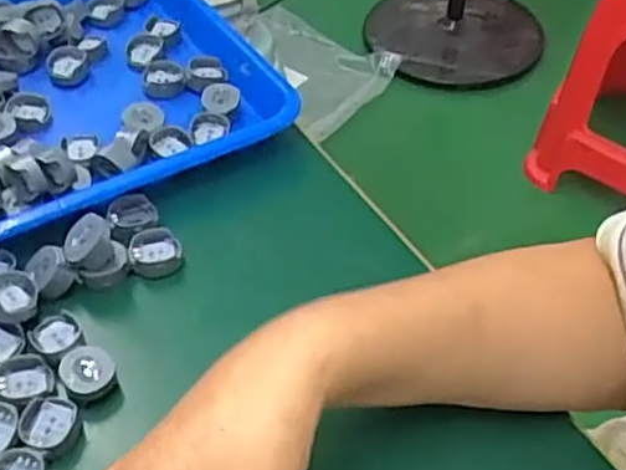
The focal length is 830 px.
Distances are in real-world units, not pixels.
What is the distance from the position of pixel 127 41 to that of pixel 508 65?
1.311 m

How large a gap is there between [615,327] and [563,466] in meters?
0.070

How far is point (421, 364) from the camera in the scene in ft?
1.155

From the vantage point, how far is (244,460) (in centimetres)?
29.6

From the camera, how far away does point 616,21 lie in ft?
4.212

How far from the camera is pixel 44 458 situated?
14.85 inches

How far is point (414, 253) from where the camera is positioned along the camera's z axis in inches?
18.72

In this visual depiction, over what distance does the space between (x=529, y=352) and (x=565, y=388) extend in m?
0.032

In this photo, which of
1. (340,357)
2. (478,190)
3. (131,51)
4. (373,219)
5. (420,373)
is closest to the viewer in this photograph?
(340,357)

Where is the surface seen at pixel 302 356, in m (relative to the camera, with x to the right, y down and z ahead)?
(-0.004, 0.046, 0.319)

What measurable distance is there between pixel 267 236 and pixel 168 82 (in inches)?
5.72

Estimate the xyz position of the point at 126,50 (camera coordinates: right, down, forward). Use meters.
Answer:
(-0.135, -0.133, 0.589)

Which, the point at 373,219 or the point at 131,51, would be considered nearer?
the point at 373,219

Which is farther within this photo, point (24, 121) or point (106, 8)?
point (106, 8)

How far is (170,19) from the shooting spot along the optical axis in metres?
0.617

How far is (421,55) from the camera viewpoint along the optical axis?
1.750 metres

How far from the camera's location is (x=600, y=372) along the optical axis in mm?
398

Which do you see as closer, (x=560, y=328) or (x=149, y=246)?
(x=560, y=328)

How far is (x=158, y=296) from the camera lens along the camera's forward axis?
459 millimetres

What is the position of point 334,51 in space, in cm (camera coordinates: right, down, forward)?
(4.5, -38.3, 172.8)

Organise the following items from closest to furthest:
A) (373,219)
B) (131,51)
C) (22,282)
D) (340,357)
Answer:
1. (340,357)
2. (22,282)
3. (373,219)
4. (131,51)

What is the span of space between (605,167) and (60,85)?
3.647 ft

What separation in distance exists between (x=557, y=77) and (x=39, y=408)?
1566 mm
